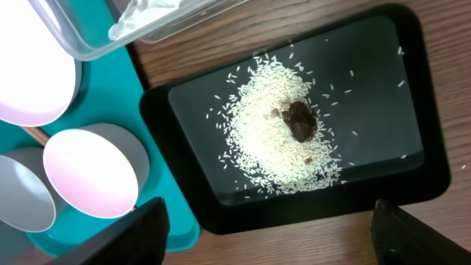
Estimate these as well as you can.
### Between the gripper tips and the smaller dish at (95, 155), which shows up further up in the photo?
The smaller dish at (95, 155) is further up in the photo.

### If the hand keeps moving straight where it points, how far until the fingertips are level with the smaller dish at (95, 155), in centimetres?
Looking down the gripper's axis, the fingertips are behind the smaller dish at (95, 155) by 20.7 centimetres.

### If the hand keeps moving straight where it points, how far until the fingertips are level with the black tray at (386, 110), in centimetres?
Looking down the gripper's axis, the fingertips are behind the black tray at (386, 110) by 18.3 centimetres.

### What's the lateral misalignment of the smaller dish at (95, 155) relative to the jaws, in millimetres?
The TCP must translate sideways to align with the smaller dish at (95, 155), by 209 millimetres to the left.

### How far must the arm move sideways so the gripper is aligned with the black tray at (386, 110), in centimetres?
The arm's lateral step to align the jaws with the black tray at (386, 110) is 11.7 centimetres to the right.

